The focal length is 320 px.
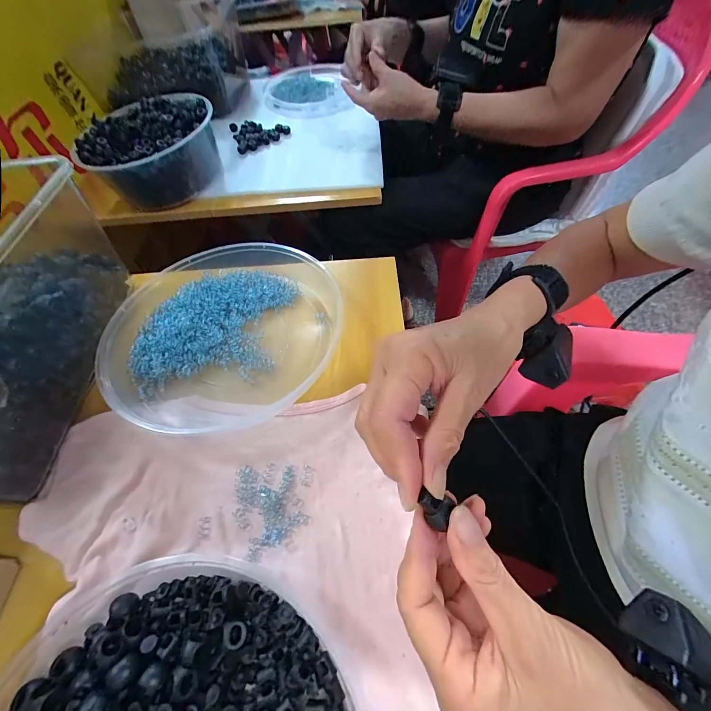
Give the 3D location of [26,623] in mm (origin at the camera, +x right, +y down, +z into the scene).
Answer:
(-234, 190, 230)

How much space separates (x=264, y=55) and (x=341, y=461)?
1648 millimetres

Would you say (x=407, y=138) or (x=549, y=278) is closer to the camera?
(x=549, y=278)

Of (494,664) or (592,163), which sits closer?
(494,664)

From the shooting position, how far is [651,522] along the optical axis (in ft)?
0.770

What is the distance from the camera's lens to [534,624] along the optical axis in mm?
144

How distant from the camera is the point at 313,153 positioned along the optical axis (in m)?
0.643

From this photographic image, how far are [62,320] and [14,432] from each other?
0.326 ft

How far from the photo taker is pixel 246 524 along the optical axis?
25.5cm

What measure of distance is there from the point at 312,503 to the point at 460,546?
0.136m

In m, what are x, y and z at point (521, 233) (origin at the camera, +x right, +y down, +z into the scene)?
(0.352, -0.260, 0.689)

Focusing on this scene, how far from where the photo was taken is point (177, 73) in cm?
67.2

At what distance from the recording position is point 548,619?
0.147m

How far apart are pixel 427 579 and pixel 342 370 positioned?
20.6 cm

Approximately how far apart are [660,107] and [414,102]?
38.9 centimetres

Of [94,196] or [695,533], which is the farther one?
[94,196]

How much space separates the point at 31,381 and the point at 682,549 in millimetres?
505

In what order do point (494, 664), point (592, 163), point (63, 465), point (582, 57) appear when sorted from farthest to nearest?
point (592, 163), point (582, 57), point (63, 465), point (494, 664)

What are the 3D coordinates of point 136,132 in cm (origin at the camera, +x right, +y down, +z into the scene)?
(-35.8, -36.5, 53.1)

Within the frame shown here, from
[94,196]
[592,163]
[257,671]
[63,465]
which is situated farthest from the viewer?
[94,196]

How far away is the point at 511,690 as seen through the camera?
0.138m

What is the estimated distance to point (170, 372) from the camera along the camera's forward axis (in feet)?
1.053

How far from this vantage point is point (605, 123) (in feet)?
1.752
